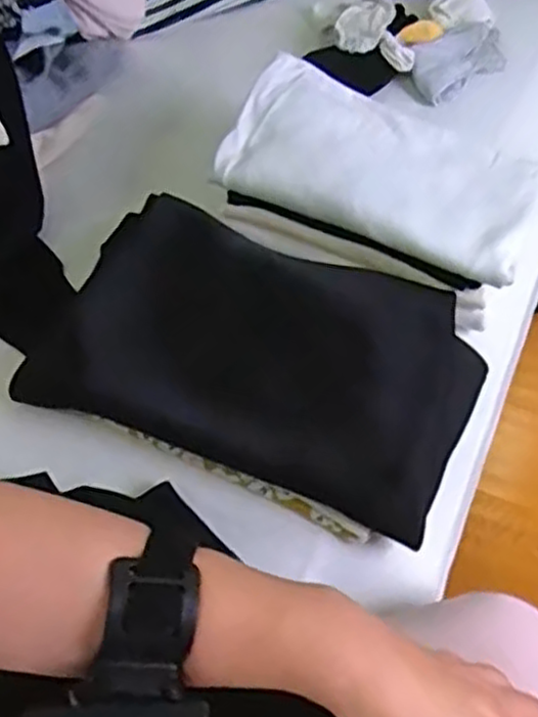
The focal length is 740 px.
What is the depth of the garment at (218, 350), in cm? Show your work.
Edge pixels: (76, 293), (462, 435)
Physical span ≈ 32.3 cm
Span in pixels = sqrt((462 - 76)^2 + (435 - 293)^2) = 411 px
Depth = focal length * physical span / span in pixels = 740 * 32.3 / 411 = 58.2 cm
